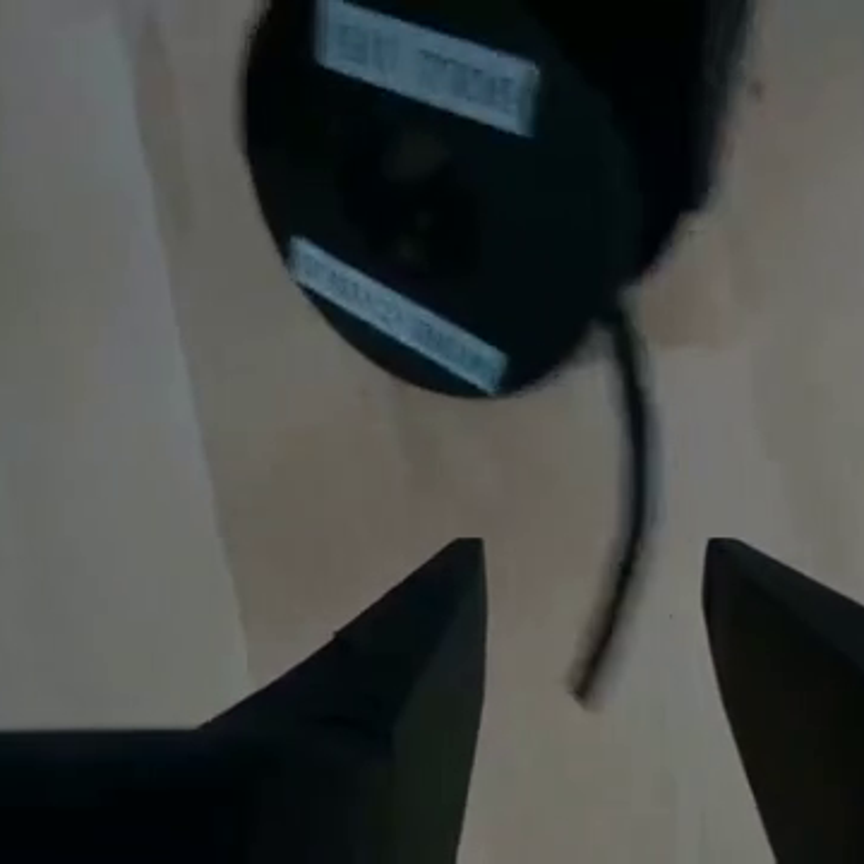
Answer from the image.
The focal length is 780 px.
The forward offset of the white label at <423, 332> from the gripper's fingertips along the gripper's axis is 26 mm.
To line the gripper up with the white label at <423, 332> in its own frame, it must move 28 mm up.
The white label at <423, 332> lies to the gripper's left.
